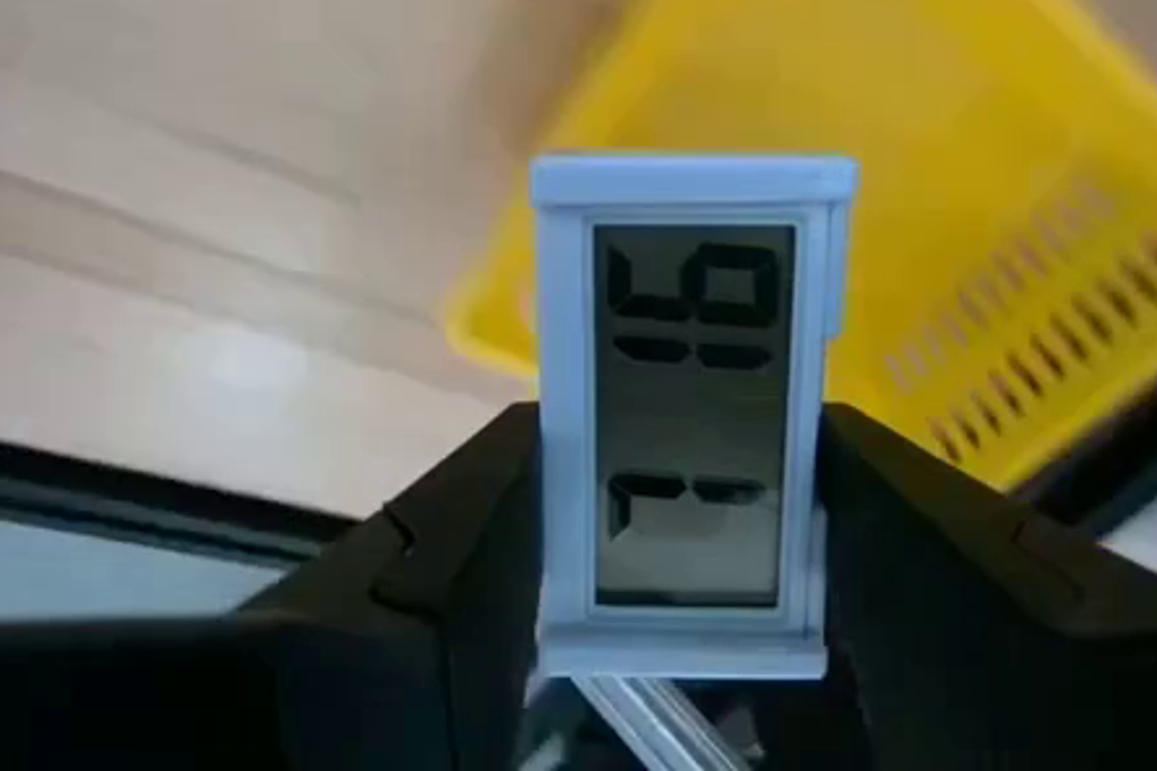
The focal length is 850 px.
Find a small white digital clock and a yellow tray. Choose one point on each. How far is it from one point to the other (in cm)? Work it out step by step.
Small white digital clock: pixel (691, 240), depth ≈ 9.2 cm
Yellow tray: pixel (853, 29), depth ≈ 19.4 cm
Offset across the image ≈ 7.3 cm
Depth offset = 19.4 − 9.2 = 10.2 cm
Distance = √(offset across the image² + depth offset²) = √(7.3² + 10.2²) = 12.5 cm
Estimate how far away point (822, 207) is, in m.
0.090
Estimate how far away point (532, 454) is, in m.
0.091
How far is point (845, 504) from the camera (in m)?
0.091
